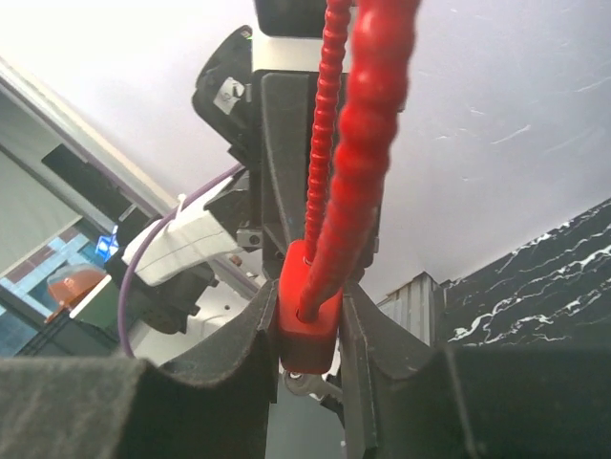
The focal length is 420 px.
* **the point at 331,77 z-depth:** 105 millimetres
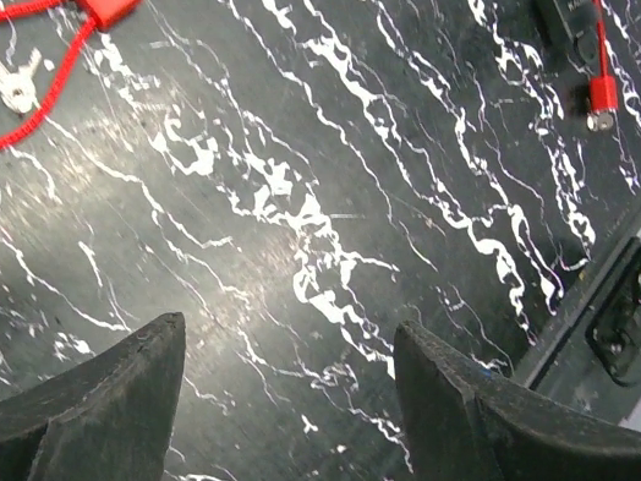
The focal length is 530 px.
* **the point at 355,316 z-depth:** 393 millimetres
